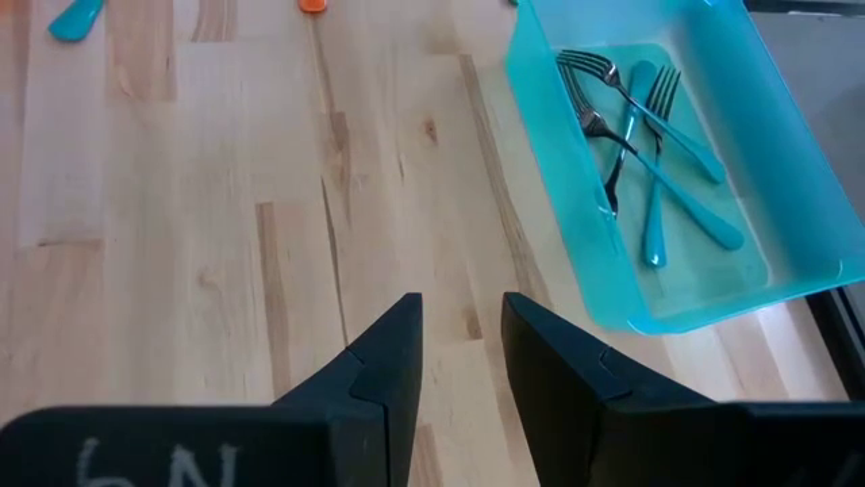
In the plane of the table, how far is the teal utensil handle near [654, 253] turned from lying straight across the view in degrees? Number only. 83
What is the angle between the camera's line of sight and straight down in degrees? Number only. 21
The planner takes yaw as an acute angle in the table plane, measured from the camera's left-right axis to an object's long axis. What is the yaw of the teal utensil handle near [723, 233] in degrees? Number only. 37
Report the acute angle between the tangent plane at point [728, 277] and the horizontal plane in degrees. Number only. 1
